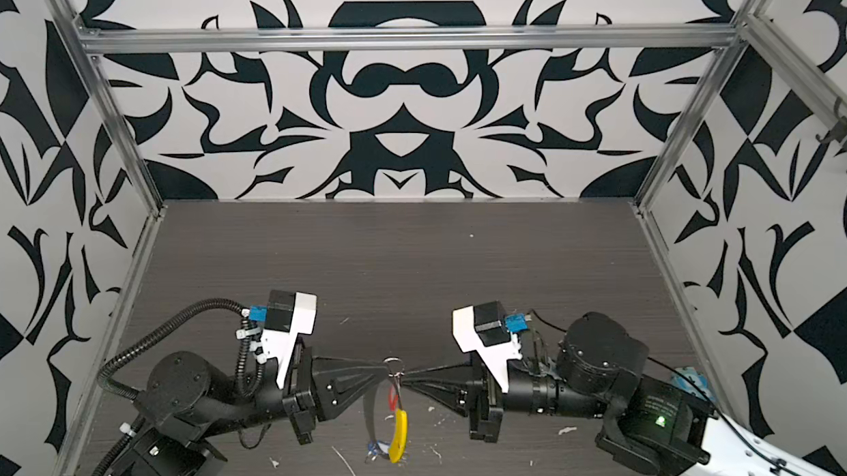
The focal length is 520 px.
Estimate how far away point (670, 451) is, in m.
0.461
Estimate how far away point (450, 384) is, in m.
0.518
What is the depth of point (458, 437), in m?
0.882
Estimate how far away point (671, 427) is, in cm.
47.3
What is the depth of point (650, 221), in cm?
126.6
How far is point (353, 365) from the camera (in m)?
0.526
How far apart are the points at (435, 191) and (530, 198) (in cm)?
23.5
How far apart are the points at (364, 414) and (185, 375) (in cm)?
24.2
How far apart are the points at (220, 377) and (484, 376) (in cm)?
26.0
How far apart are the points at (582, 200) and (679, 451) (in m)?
0.887
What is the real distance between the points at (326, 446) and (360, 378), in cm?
38.5
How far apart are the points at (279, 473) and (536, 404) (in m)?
0.510
